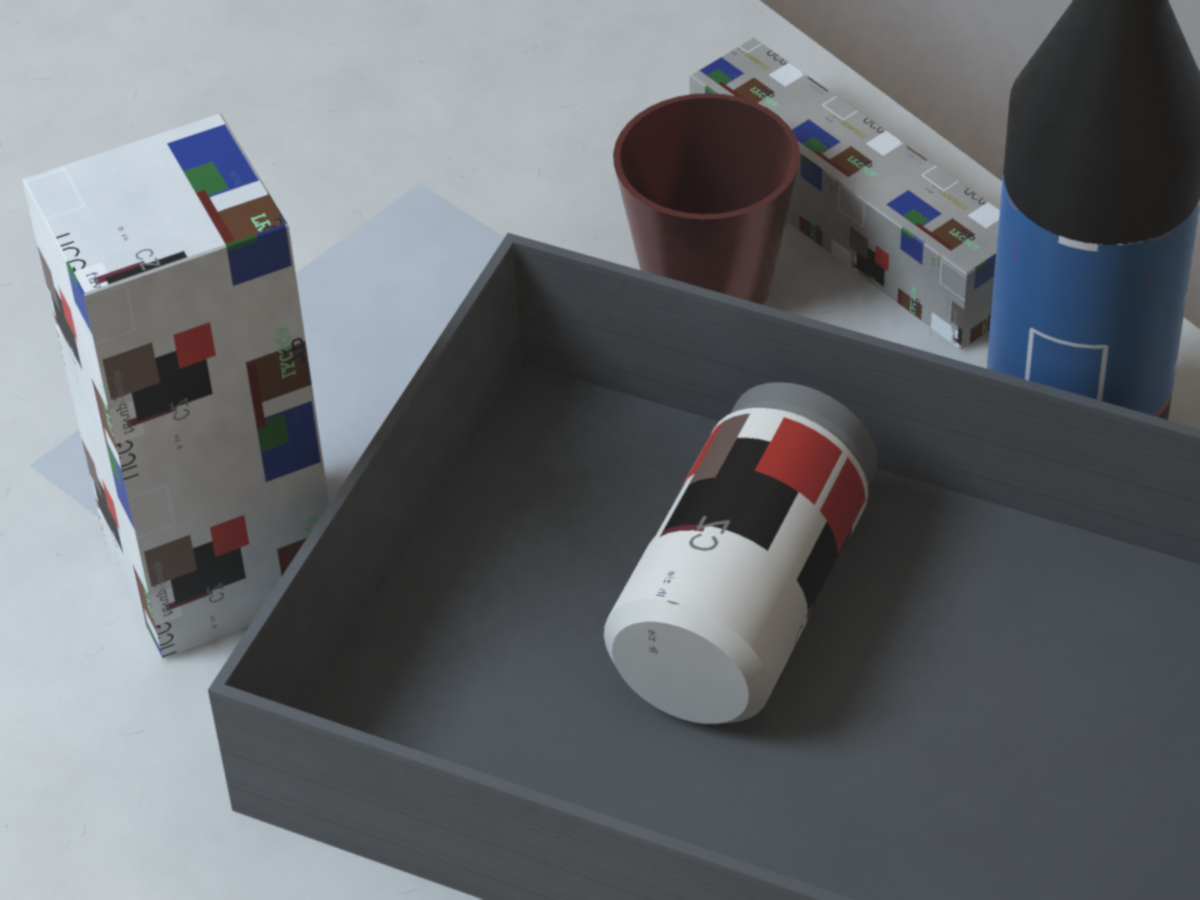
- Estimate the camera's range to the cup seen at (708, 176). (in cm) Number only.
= 138
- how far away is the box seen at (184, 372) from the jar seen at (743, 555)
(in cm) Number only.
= 22
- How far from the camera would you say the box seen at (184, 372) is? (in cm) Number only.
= 115
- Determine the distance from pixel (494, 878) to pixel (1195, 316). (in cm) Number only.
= 77
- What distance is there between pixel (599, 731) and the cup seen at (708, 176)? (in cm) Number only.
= 28
